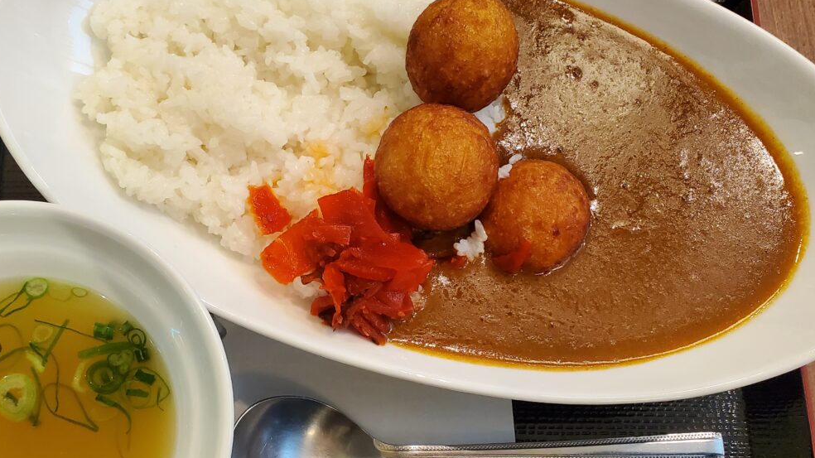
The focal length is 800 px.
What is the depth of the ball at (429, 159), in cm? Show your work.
Edge pixels: (436, 104), (436, 231)
Physical span ≈ 4.4 cm
Span in the image = 231 − 104 = 127 px
Distance from the camera = focal length × physical span ÷ span in the image = 800 × 4.4 ÷ 127 = 27.7 cm
